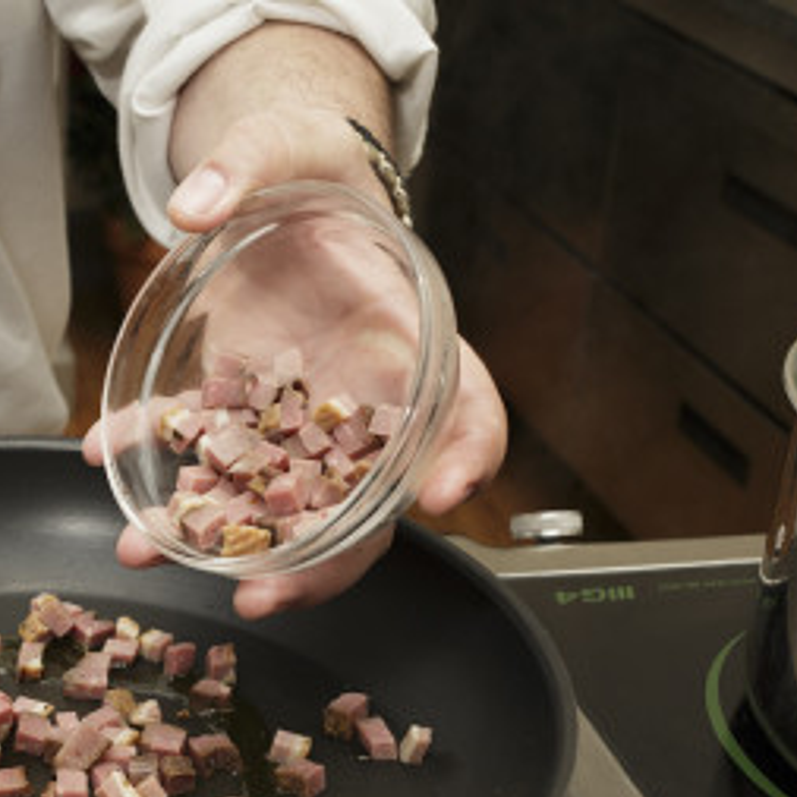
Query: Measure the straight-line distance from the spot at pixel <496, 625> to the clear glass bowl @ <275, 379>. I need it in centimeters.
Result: It comes to 9.6 cm.
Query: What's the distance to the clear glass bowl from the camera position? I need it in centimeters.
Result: Its depth is about 74.7 cm.
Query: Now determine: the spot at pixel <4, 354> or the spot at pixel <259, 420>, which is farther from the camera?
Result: The spot at pixel <4, 354> sits farther back.
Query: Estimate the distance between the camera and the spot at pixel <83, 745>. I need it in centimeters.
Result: Close to 71.2 cm.
